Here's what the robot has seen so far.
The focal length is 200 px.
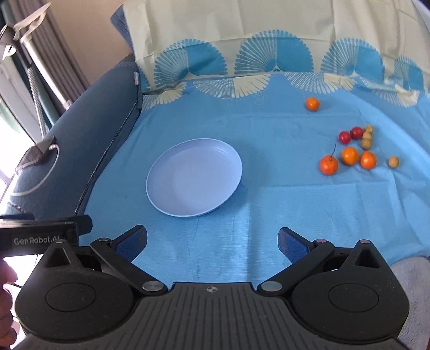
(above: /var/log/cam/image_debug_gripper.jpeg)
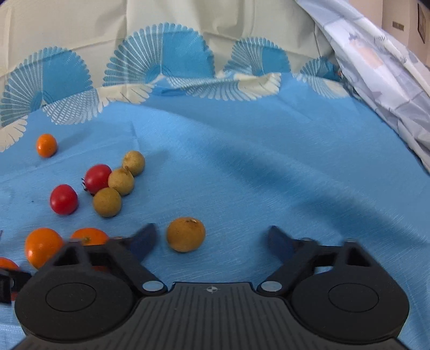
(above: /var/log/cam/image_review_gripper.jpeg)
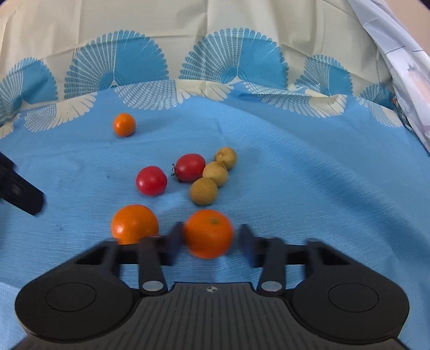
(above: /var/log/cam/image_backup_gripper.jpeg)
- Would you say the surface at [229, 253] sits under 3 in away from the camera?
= No
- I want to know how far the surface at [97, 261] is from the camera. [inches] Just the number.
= 2.9
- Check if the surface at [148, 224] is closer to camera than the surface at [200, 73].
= Yes
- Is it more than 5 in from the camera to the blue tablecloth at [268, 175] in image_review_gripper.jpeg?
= Yes
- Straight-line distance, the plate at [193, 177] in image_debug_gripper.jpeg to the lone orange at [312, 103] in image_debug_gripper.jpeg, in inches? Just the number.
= 13.7
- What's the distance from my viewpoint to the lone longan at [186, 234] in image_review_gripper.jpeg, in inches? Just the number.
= 5.1
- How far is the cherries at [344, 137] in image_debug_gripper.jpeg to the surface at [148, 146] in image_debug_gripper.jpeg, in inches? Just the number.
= 19.2
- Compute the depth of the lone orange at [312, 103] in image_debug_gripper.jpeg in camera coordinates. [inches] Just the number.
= 17.3
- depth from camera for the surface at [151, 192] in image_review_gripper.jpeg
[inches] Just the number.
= 7.0
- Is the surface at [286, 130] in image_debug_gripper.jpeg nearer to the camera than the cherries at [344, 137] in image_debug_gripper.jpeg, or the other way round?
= cherries at [344, 137] in image_debug_gripper.jpeg
